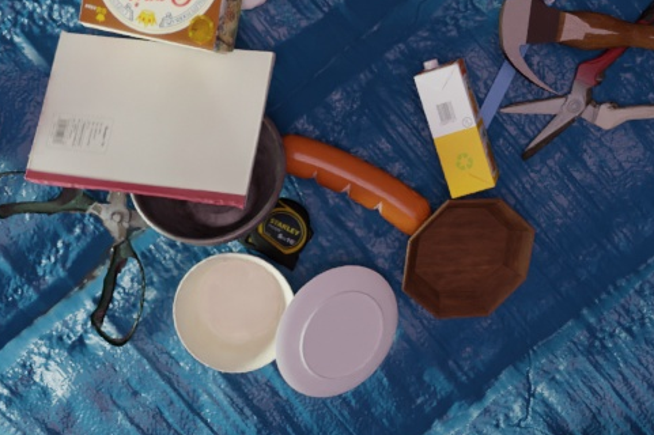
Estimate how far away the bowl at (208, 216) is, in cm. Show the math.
Endpoints: (145, 221), (283, 139)
True span ≈ 14.8 cm
Span in the image = sqrt((283 - 145)^2 + (221 - 139)^2) = 161 px
Focal length ≈ 1250 px
Distance from the camera = focal length * true span / span in the image = 1250 * 14.8 / 161 = 114.9 cm
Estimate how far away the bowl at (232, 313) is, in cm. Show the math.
Endpoints: (232, 252), (232, 373)
True span ≈ 11.5 cm
Span in the image = 373 - 252 = 121 px
Distance from the camera = focal length * true span / span in the image = 1250 * 11.5 / 121 = 118.8 cm
